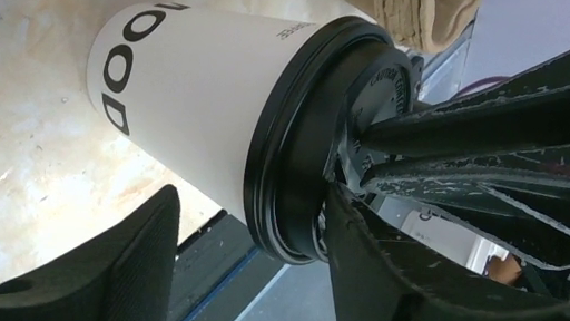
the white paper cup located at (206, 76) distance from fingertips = 0.04 m
